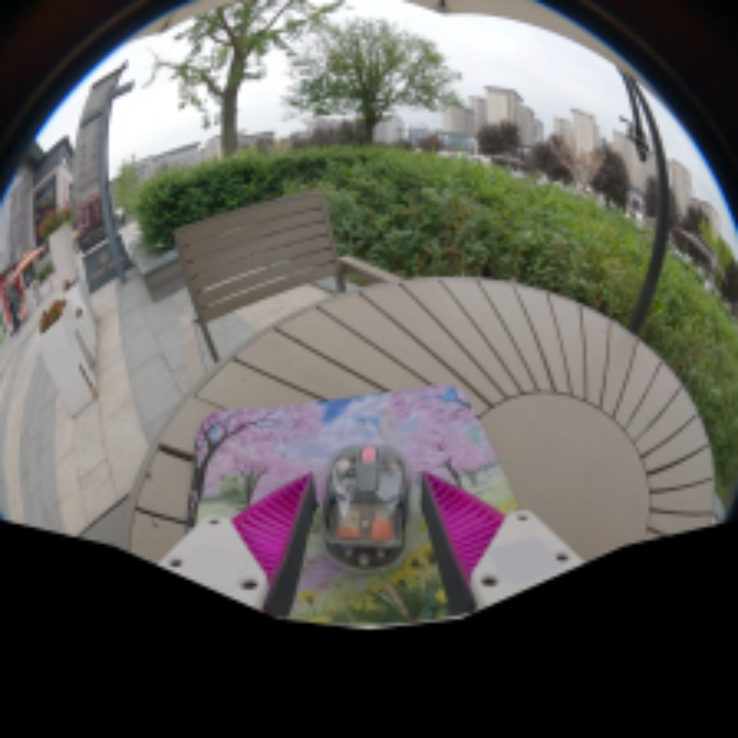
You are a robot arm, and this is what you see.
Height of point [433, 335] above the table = 0.0 cm
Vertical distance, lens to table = 21.9 cm
